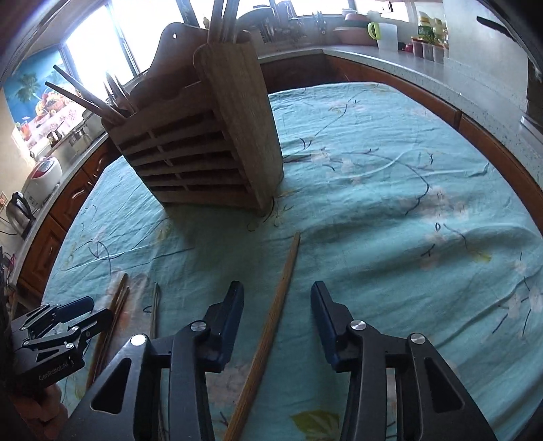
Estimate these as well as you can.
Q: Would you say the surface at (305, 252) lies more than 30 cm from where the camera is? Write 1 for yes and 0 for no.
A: 0
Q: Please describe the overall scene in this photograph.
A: The photograph shows an indoor kitchen area with a table covered by a blue-green floral cloth. Several thin sticks and a slatted wooden container rest on the table, while black gripper fingers are visible in the foreground. Counters and bright windows appear in the background.
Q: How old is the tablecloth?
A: The photograph cannot show its age.
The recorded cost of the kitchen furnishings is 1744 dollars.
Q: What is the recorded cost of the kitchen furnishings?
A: The recorded cost is 1744 dollars.
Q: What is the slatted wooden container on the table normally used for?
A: It is normally used for holding items such as kitchen utensils.
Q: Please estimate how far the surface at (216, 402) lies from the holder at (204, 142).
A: 17.0 cm
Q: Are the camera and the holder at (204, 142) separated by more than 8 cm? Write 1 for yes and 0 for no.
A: 1
